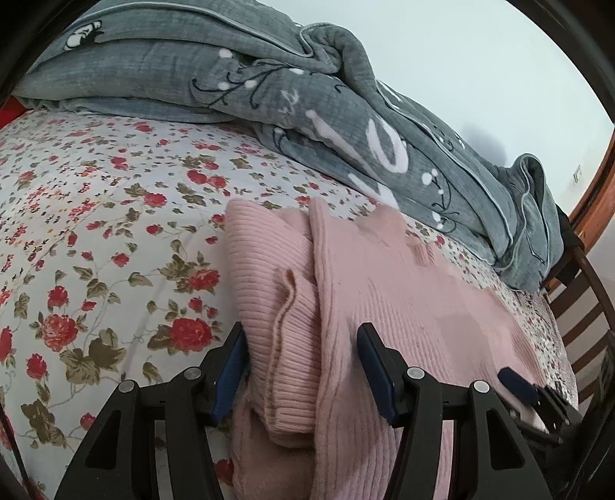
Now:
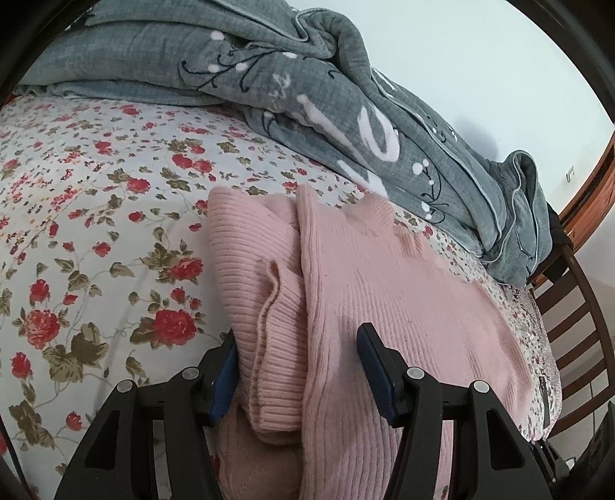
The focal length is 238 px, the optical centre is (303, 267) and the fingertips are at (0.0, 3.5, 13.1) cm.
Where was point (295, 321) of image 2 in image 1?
[310, 328]
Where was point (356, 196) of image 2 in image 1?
[367, 209]
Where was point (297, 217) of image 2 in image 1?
[311, 229]
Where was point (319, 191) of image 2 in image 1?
[331, 205]
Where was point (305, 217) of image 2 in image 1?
[317, 229]
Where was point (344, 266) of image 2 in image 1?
[355, 276]
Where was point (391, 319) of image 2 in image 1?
[403, 326]
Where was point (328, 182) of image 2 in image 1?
[340, 195]
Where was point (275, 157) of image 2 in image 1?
[287, 172]
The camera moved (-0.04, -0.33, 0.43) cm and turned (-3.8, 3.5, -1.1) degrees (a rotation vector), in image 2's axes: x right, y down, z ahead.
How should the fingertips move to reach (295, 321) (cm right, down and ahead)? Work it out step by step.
Match in image 1: (310, 328)
Lens distortion: too large to triangulate
Depth by eye: about 10.7 cm
Right of the camera = (x - centre x) * depth / focal length = (295 - 303) * 10.7 / 238 = -0.4 cm
Down from the camera = (y - centre y) * depth / focal length = (321 - 267) * 10.7 / 238 = 2.4 cm
Offset = (right, down, depth) - fingertips = (-0.4, 2.4, 10.7) - (0.0, 3.5, 13.1) = (-0.4, -1.1, -2.4) cm
Between the fingers? maybe
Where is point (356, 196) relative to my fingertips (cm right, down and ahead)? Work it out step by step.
Match in image 1: (367, 209)
Lens distortion: small
Without the rotation = (367, 209) rotated by (3.8, -3.5, 1.1) degrees = (354, 194)
Parallax in x = 354 - 356 = -2 px, too small to triangulate
Depth by eye: about 31.4 cm
Right of the camera: about 7.3 cm
Down from the camera: about -9.8 cm
Offset = (right, down, depth) - fingertips = (7.3, -9.8, 31.4) - (0.0, 3.5, 13.1) = (7.3, -13.3, 18.3) cm
Between the fingers? no
